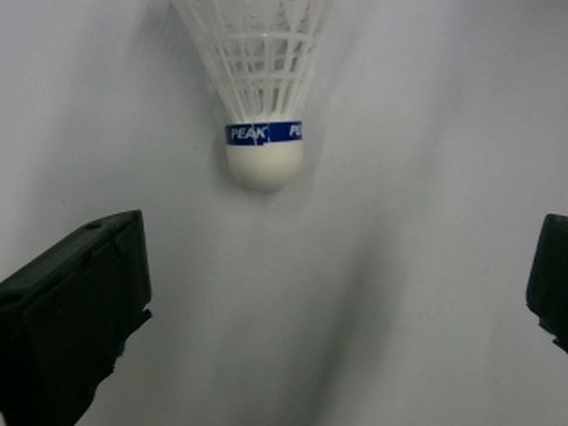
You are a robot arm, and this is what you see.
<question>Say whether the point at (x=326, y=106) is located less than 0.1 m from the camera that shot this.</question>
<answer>no</answer>
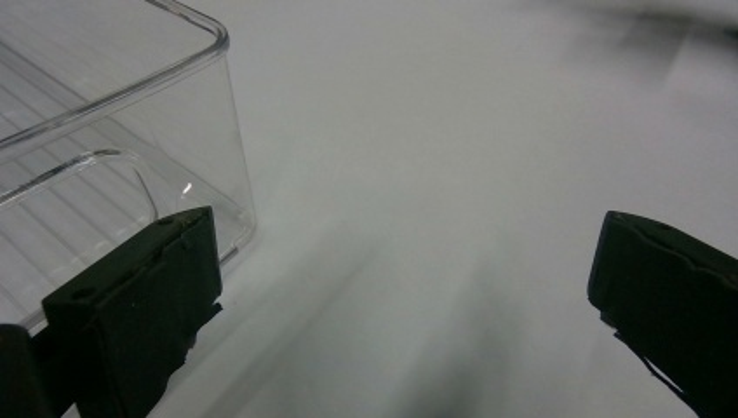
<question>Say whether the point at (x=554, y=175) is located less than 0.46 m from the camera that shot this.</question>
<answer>yes</answer>
